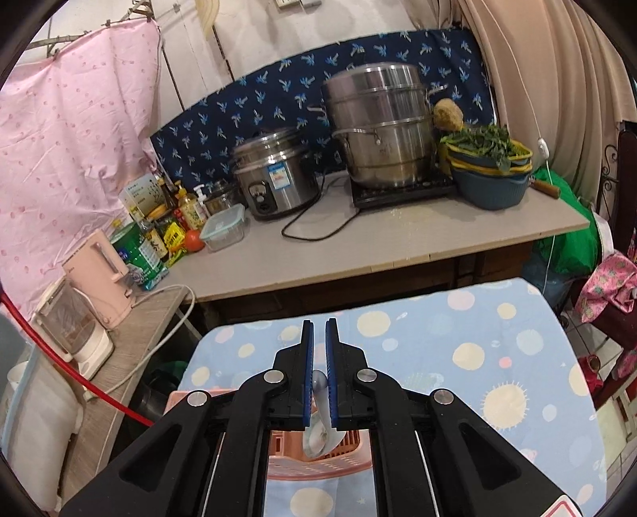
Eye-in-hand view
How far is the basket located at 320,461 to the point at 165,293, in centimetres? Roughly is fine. 58cm
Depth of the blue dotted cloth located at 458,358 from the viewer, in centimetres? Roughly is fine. 29cm
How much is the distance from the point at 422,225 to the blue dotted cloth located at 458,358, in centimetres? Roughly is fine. 32cm
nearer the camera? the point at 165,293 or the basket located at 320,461 the basket located at 320,461
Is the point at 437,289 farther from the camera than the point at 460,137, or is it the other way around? the point at 437,289
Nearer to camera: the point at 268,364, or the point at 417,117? the point at 268,364
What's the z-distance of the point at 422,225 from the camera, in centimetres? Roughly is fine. 52cm
